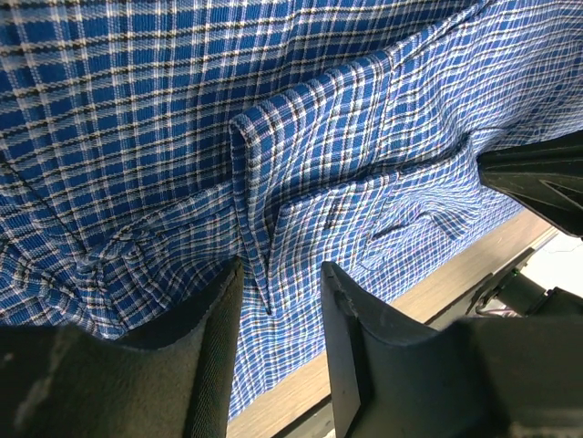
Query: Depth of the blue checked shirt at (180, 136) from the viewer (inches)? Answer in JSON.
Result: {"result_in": 4.0}
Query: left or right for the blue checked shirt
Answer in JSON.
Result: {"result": "left"}
